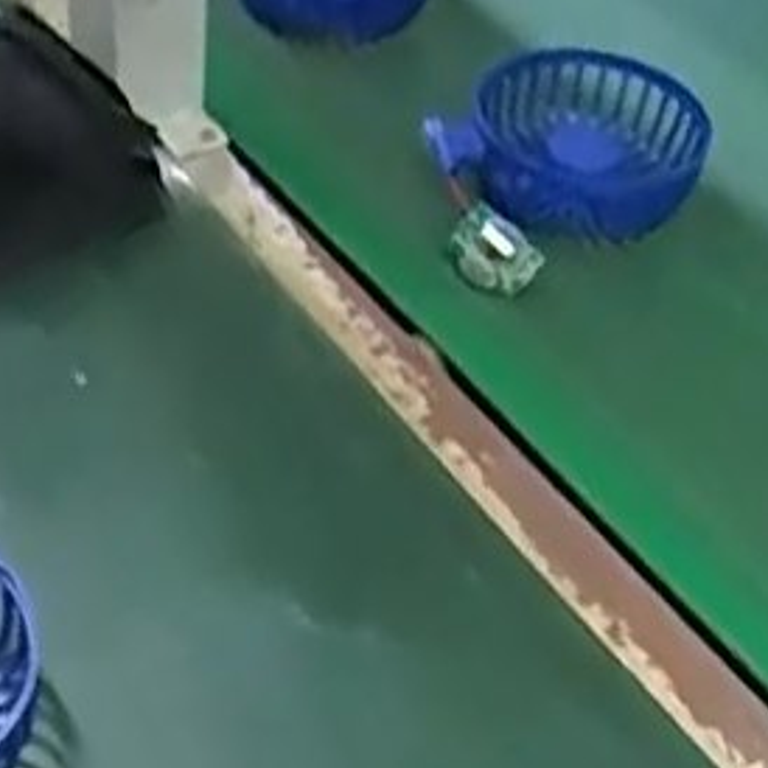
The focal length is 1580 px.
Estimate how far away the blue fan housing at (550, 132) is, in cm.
60.6
